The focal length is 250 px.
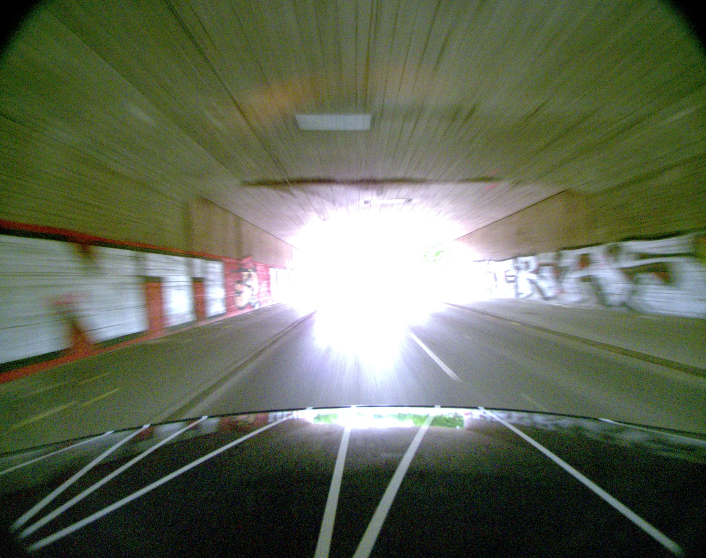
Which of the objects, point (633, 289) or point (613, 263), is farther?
point (613, 263)

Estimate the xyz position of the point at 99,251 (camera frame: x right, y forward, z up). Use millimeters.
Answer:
(-5524, 5369, 652)

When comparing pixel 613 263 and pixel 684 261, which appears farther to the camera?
pixel 613 263

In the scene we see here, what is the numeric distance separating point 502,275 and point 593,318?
22.3ft

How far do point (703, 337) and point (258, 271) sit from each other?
51.5ft

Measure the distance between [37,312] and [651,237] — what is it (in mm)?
14336

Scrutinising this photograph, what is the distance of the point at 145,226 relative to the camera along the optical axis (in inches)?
261

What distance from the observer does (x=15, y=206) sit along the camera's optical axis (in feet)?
13.4

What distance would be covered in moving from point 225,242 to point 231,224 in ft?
3.33

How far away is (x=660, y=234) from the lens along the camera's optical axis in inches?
270

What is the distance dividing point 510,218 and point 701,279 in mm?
8193

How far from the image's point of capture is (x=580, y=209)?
924cm

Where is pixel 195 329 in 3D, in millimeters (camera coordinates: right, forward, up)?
(-5380, 8375, -1600)

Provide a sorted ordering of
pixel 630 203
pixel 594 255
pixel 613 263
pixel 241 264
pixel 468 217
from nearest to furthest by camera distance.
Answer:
pixel 630 203
pixel 613 263
pixel 594 255
pixel 241 264
pixel 468 217

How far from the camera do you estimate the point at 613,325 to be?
23.0 ft

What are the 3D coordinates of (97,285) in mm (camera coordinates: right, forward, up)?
(-5510, 5314, -74)

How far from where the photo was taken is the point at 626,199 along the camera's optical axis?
300 inches

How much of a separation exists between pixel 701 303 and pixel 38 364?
14142mm

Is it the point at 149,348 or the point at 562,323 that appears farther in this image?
the point at 562,323

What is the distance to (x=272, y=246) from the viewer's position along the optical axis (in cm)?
1648

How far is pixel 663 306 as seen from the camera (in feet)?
22.6

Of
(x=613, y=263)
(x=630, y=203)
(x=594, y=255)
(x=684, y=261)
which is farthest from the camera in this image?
(x=594, y=255)

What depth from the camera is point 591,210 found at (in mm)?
8794
